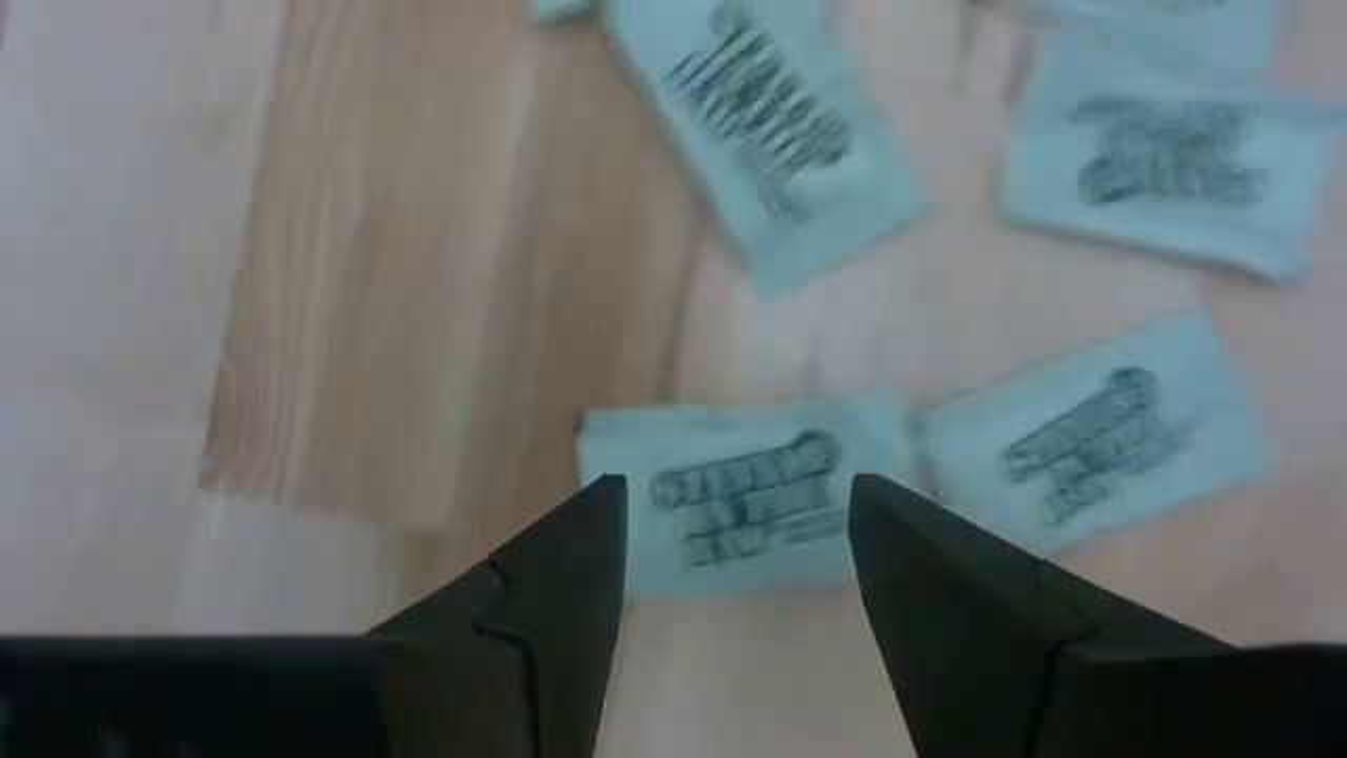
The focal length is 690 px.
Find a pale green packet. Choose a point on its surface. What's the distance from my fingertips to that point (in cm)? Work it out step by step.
Where the fingertips would meet: pixel (741, 498), depth ≈ 10.9 cm
Pale green packet: pixel (773, 118), depth ≈ 12.4 cm
Ahead = object depth − fingertip depth = 12.4 − 10.9 = 1.5 cm
Right of the fingertips ≈ 0.7 cm
Down from the fingertips ≈ -6.6 cm
Straight-line distance = √(ahead² + right² + down²) = √(1.5² + 0.7² + (-6.6)²) = 6.8 cm
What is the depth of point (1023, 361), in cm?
13.0
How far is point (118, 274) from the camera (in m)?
0.118
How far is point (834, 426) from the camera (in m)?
0.128
